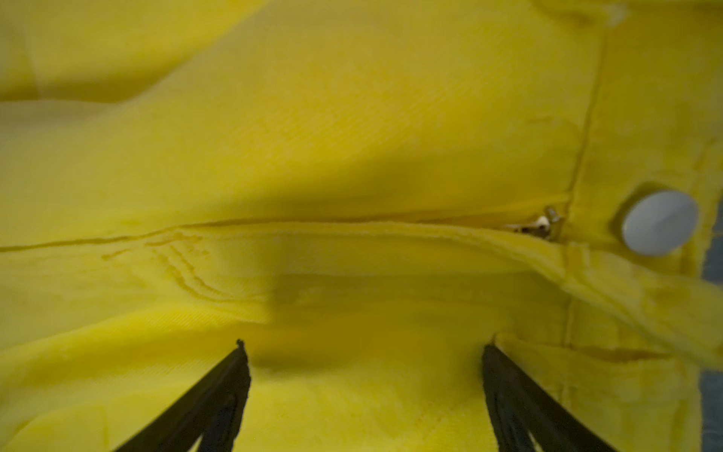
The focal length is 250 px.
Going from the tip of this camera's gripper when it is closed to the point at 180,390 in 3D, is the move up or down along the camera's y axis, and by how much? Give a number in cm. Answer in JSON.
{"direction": "down", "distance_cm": 2.1}

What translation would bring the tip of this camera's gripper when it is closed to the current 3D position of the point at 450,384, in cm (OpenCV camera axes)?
(3.5, 1.0, 0.6)

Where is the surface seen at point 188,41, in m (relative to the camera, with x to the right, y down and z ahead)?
(-0.066, -0.064, 0.096)

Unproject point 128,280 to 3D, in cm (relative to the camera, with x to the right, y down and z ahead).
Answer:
(-9.4, 2.2, 10.2)

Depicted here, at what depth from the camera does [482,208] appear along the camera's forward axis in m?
0.092

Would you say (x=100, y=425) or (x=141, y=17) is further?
(x=100, y=425)

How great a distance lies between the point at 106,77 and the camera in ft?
0.325

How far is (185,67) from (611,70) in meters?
0.134

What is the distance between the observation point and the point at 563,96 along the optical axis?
7.6 centimetres

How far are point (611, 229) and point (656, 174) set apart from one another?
1.9 centimetres

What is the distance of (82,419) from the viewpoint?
126mm

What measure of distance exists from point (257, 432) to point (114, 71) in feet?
0.498

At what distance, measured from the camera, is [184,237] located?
96 mm

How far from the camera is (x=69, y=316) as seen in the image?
0.109 metres

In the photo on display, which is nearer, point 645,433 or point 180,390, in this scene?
point 645,433

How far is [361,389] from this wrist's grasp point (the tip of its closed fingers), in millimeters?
16

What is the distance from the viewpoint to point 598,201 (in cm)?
8.4

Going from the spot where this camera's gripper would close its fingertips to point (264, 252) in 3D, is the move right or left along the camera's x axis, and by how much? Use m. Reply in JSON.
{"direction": "left", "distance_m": 0.037}

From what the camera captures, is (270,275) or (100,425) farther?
(100,425)

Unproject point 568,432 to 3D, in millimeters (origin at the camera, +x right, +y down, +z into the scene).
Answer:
(50, 48, 62)

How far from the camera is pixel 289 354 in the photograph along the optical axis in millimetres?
107

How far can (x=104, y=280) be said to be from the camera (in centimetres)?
10.3

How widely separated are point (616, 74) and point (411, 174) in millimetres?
63

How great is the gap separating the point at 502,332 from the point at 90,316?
17.3 cm
